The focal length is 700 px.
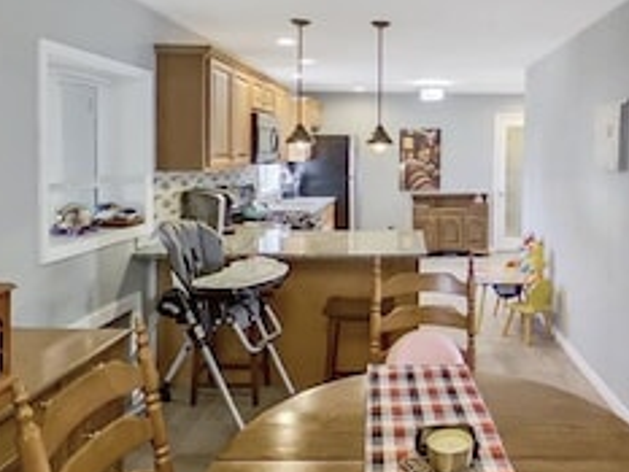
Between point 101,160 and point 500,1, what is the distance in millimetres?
2645

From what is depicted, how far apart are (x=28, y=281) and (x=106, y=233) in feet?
2.88

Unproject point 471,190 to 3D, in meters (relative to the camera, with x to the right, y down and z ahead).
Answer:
(2.38, -0.74, 10.48)

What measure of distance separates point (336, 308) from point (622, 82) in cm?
225

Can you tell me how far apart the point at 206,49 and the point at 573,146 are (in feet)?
9.76

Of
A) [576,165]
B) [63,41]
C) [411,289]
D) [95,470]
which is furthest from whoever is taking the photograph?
[576,165]

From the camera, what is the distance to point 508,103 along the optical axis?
33.8ft

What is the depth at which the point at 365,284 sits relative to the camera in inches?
176

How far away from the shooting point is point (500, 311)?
686 cm

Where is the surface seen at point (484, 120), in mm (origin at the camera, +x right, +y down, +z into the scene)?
(2575, -1792, 10351)

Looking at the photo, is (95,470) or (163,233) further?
(163,233)

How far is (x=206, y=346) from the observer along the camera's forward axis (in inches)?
154

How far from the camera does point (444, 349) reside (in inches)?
94.3

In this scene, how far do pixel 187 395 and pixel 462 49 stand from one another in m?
3.66

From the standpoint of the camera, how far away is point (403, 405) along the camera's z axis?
1962mm

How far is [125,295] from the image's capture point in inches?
165

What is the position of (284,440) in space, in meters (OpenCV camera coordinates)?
(-0.07, 0.49, 1.77)

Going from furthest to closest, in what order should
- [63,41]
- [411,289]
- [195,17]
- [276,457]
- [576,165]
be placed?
1. [576,165]
2. [195,17]
3. [63,41]
4. [411,289]
5. [276,457]

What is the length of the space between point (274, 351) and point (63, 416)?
9.89 ft

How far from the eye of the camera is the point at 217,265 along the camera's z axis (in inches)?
160

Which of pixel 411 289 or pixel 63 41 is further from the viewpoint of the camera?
pixel 63 41

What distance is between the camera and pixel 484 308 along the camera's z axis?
23.0 feet

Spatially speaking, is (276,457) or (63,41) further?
(63,41)
